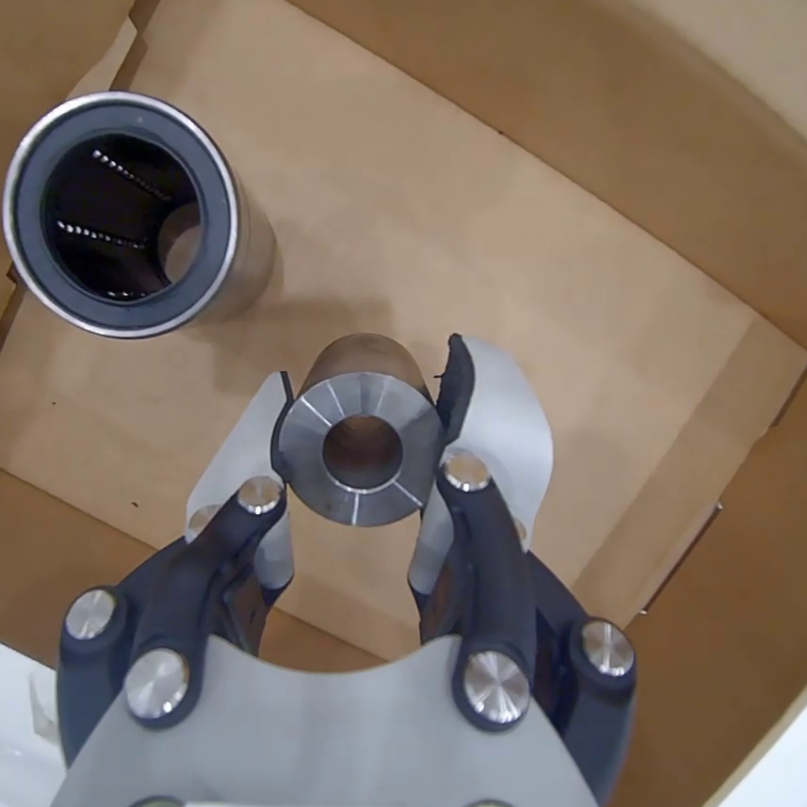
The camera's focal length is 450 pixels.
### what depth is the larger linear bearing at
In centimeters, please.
12.9 cm

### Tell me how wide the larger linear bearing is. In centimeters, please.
5.1 cm

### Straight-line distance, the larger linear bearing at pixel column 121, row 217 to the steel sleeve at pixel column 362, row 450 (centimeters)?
9.6 cm

